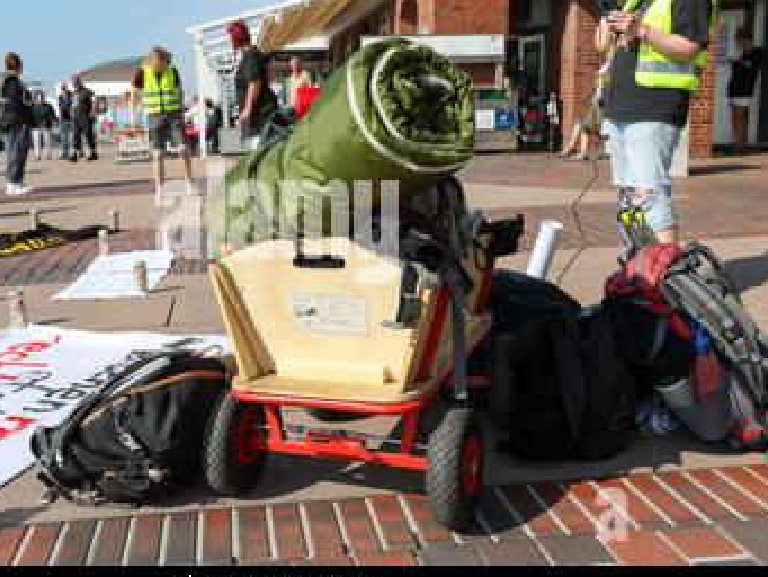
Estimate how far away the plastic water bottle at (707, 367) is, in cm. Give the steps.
Endpoints: (699, 325), (699, 401)
Real size ≈ 27.6 cm
Size in the image = 401 − 325 = 76 px
Focal length ≈ 810 px
Distance = focal length × real size / size in the image = 810 × 27.6 / 76 = 294.2 cm
